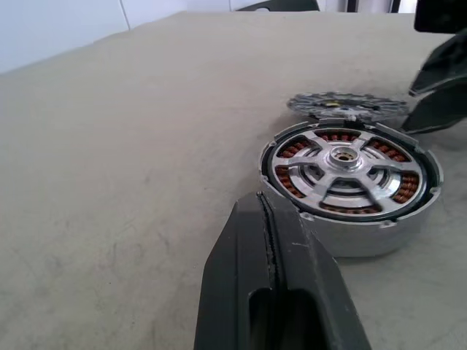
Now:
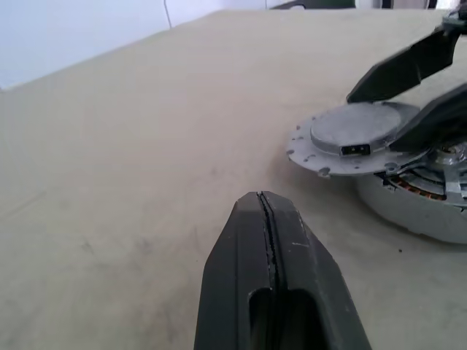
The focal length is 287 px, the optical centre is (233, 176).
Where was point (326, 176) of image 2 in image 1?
moved
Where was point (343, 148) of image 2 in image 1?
moved
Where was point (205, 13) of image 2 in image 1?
[166, 14]
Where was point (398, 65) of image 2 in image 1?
moved
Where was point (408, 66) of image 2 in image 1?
moved
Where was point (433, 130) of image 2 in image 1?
moved
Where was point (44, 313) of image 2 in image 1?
out of view
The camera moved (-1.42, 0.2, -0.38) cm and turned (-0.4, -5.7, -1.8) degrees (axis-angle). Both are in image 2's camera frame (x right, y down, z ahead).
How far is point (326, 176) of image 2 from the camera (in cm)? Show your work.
Same point in image 1: it moved, so can't triangulate
Estimated depth ~ 16.2 cm
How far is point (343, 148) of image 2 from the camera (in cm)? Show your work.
Same point in image 1: it moved, so can't triangulate
Estimated depth ~ 16.7 cm
